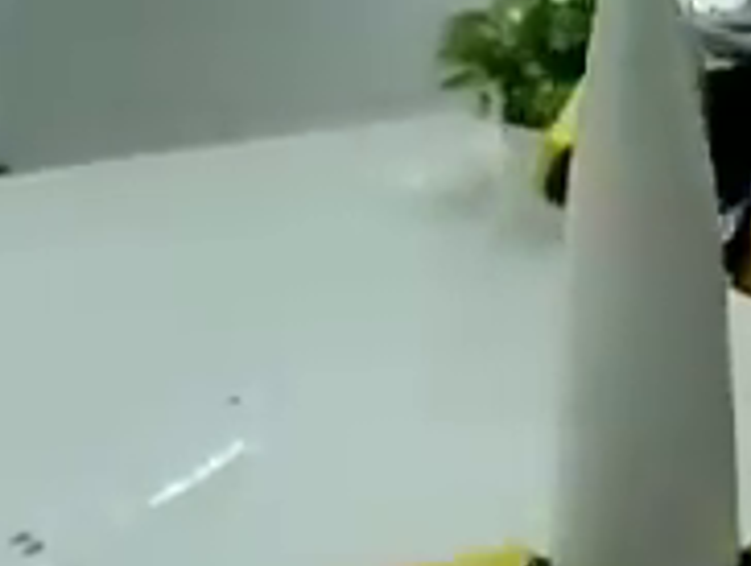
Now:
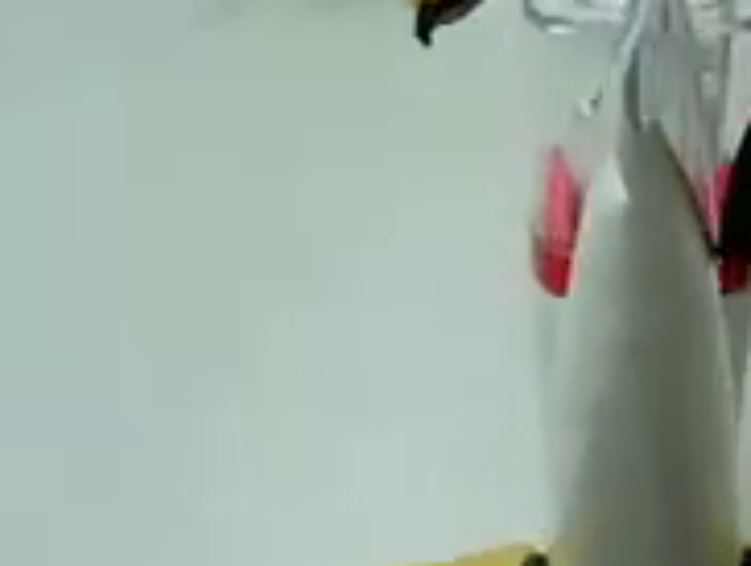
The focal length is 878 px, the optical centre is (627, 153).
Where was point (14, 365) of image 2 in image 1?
[388, 476]
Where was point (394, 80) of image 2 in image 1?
hidden
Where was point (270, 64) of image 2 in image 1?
[531, 319]
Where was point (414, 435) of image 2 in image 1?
hidden
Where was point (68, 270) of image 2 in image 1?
[413, 426]
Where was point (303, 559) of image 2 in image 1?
out of view
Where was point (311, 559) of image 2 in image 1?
out of view
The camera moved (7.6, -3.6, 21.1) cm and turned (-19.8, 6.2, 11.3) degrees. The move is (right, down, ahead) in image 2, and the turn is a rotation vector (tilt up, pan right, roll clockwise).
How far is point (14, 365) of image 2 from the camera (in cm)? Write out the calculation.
Same point in image 1: (388, 476)
Lens distortion: too large to triangulate
Depth by eye: about 27.7 cm
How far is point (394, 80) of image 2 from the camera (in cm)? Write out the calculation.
Same point in image 1: hidden, so can't triangulate
Depth by eye: about 53.2 cm
